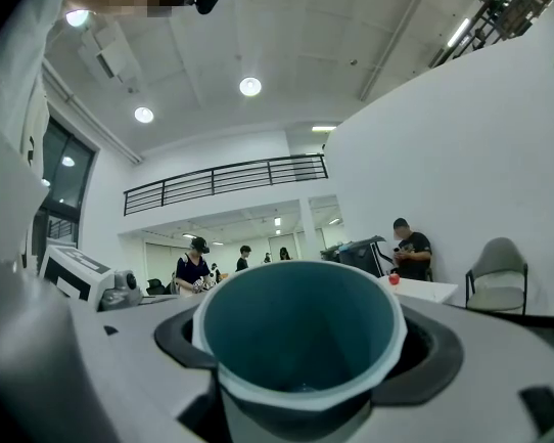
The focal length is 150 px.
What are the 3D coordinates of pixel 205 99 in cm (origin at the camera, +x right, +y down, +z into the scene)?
(-233.9, -374.2, 395.2)

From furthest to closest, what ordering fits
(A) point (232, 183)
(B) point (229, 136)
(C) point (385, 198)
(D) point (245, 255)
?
1. (B) point (229, 136)
2. (A) point (232, 183)
3. (D) point (245, 255)
4. (C) point (385, 198)

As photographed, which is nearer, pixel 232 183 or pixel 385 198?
pixel 385 198

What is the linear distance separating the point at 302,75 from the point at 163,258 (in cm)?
843.2

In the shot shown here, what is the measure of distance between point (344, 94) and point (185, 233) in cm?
766.0

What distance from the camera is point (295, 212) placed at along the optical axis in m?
5.215

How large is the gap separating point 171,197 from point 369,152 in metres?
4.823

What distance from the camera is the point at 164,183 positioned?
13.131ft

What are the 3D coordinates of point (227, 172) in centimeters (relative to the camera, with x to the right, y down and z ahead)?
(-134.8, -130.2, 401.7)

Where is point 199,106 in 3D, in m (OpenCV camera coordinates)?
(-2.647, -3.695, 4.206)

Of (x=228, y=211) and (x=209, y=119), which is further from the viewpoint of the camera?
(x=209, y=119)

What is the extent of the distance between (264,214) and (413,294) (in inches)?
177.46

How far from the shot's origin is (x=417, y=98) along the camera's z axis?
95.8 cm

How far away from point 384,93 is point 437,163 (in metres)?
5.650

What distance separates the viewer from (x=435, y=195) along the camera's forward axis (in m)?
1.089

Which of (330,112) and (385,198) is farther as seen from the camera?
(330,112)

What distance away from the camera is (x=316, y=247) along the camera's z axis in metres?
3.427

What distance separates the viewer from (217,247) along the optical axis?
7.211 meters

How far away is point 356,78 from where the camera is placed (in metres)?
3.665

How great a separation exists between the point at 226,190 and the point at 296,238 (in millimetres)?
4194

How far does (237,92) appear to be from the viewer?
392.0cm

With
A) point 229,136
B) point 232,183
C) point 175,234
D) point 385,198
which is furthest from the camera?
point 175,234

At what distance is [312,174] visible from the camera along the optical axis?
401.3cm
